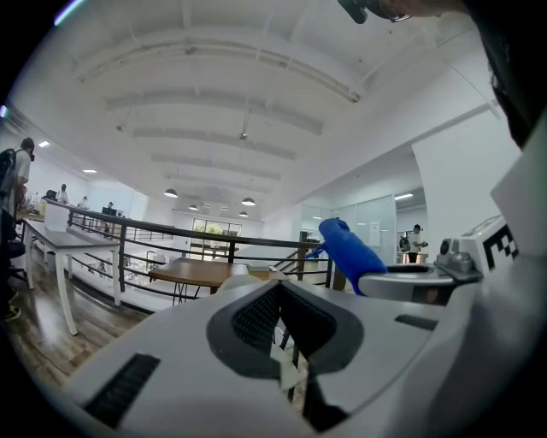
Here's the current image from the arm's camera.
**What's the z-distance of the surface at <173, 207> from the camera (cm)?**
532.2 cm

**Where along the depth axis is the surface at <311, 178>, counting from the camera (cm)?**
290.8 cm

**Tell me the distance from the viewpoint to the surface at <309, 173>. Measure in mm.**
2976 mm

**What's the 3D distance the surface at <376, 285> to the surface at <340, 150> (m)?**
2.551 m

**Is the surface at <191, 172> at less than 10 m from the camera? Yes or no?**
yes

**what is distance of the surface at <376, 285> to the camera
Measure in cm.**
10.7 cm

